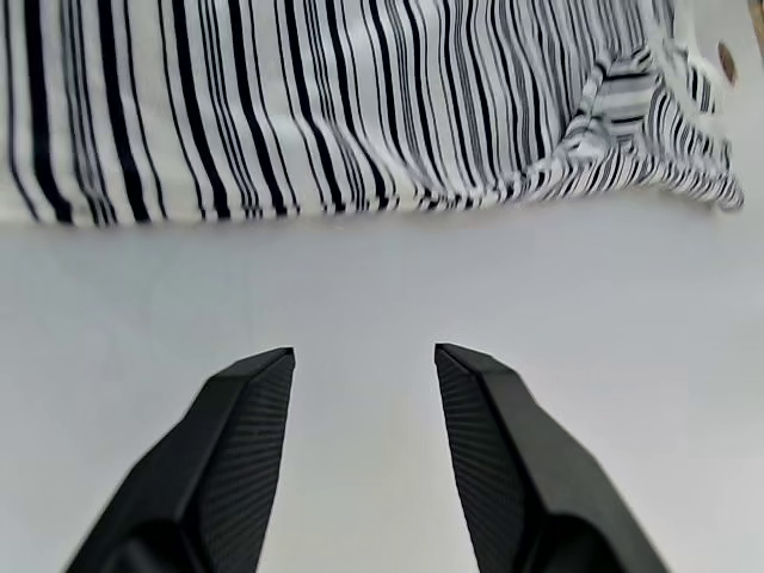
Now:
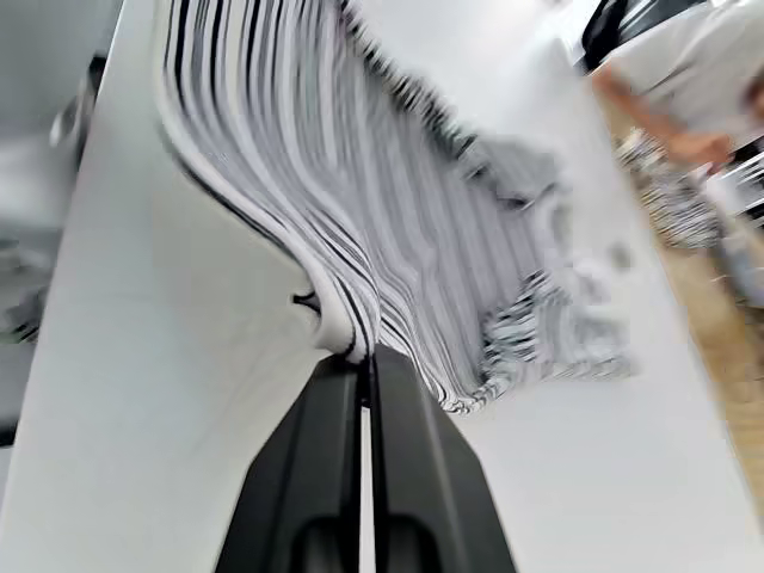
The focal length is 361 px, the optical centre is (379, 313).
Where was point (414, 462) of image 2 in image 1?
on the gripper
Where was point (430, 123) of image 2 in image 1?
out of view
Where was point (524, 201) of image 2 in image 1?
out of view
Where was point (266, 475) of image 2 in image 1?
on the gripper
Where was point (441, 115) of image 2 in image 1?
out of view
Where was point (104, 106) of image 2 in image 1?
out of view
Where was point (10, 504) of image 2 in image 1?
out of view
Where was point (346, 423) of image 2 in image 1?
on the gripper
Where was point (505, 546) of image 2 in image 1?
on the gripper
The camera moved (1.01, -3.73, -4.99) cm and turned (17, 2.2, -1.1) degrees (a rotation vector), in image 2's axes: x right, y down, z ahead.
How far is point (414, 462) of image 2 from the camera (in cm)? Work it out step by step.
Same point in image 1: it moves with the camera, so can't triangulate
Depth by eye ≈ 6.0 cm
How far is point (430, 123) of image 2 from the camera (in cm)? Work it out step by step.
Same point in image 1: out of view, so can't triangulate
Depth by eye ≈ 30.7 cm
